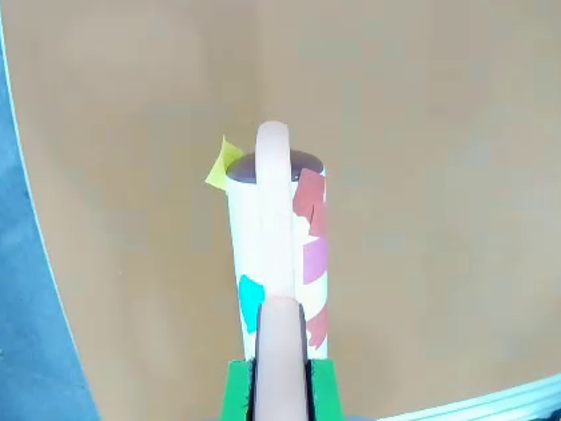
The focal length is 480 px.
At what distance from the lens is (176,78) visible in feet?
1.205

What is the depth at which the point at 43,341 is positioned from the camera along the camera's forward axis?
4.330ft

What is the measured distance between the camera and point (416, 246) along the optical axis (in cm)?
44.5

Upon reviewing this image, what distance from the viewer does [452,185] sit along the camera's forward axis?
0.431 meters

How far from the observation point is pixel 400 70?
39.1 cm

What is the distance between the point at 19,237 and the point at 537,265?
4.079 feet

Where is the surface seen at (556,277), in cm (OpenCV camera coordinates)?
(31.2, 6.9, 48.4)

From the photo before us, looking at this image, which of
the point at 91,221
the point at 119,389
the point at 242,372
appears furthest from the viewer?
the point at 119,389

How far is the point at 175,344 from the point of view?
43.9 cm

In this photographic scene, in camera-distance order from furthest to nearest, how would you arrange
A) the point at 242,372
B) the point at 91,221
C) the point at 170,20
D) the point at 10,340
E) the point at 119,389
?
the point at 10,340
the point at 119,389
the point at 91,221
the point at 170,20
the point at 242,372

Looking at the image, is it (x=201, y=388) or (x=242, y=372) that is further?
(x=201, y=388)

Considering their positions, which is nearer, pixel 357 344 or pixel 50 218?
pixel 50 218

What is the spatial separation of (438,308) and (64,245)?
36.5cm

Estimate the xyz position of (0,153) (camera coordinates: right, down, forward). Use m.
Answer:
(-0.735, -0.167, 1.131)

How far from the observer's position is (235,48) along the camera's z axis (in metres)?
0.367

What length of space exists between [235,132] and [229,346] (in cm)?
20.1

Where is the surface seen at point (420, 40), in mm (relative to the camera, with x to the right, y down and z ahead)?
(117, -145, 384)

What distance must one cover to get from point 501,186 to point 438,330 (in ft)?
0.536

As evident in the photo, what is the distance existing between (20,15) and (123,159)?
0.151 meters

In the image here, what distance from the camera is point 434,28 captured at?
1.253 ft

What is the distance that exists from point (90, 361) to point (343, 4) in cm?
39.5

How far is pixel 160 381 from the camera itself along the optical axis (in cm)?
44.9

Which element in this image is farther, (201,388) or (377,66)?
(201,388)
